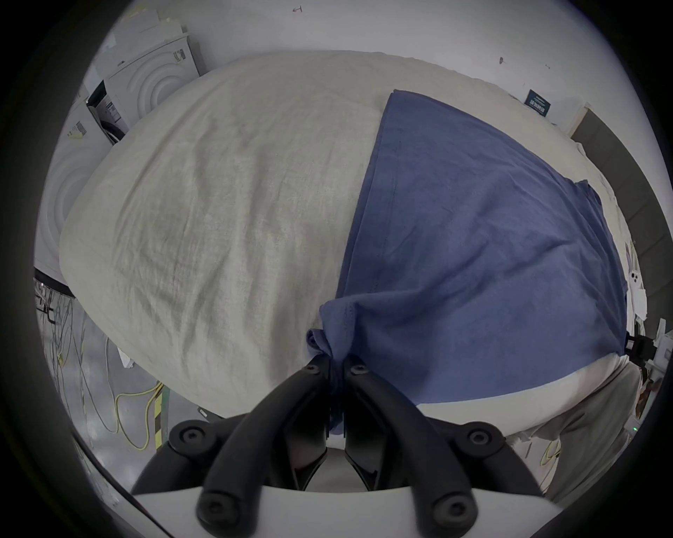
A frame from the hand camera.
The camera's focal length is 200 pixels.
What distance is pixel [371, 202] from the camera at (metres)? Roughly 0.147 metres from the viewpoint.
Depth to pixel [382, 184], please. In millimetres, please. Close to 154 millimetres.
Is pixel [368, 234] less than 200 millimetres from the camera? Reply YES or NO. YES
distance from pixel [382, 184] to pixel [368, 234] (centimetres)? Roughly 5.2 centimetres in a straight line.
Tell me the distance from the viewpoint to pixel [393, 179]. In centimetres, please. Somewhere near 15.6 centimetres.
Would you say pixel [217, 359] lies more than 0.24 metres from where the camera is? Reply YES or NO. NO
